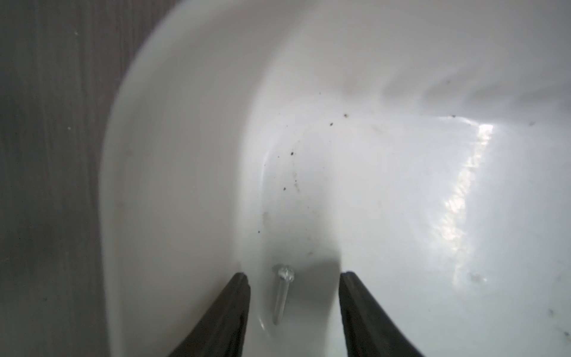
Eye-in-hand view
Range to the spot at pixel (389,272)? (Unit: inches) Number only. 3.8
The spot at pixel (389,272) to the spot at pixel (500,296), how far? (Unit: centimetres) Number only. 4.6
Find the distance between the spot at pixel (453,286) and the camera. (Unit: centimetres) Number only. 9.2
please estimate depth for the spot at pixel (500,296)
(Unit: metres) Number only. 0.089
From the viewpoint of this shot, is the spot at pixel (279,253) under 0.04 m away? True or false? false
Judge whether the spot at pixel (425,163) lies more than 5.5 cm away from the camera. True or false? true
